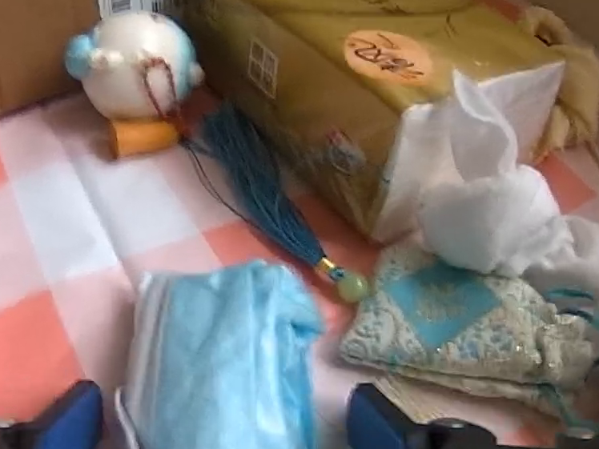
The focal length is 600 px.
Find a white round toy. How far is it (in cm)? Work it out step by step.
Pixel: (135, 76)
Opposite edges: (90, 101), (183, 29)
Apparent size = √((183 − 90)² + (101 − 29)²) = 118 px
Actual size ≈ 4.6 cm
Distance from the camera = focal length × actual size ÷ apparent size = 600 × 4.6 ÷ 118 = 23.4 cm
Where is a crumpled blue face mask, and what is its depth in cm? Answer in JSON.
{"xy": [227, 372], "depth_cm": 13.4}
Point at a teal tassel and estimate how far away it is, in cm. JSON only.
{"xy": [258, 188], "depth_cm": 22.1}
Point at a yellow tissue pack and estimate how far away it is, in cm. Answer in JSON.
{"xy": [354, 36], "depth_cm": 18.5}
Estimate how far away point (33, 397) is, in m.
0.166
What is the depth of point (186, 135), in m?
0.241
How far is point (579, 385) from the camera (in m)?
0.156
